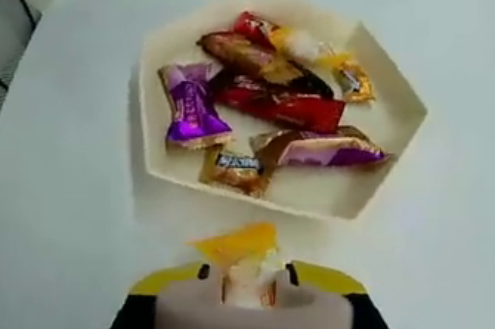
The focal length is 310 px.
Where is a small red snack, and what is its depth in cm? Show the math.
Pixel: (311, 112)
Edges: (208, 85), (338, 120)
Size in the image = sqrt((338 - 208)^2 + (120 - 85)^2) = 135 px
Actual size ≈ 9.5 cm
Depth = focal length * actual size / size in the image = 310 * 9.5 / 135 = 21.8 cm
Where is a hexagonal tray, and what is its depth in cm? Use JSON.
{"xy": [311, 192], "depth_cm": 19.1}
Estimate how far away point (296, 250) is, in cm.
17.5
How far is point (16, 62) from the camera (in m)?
0.272
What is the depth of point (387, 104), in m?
0.235
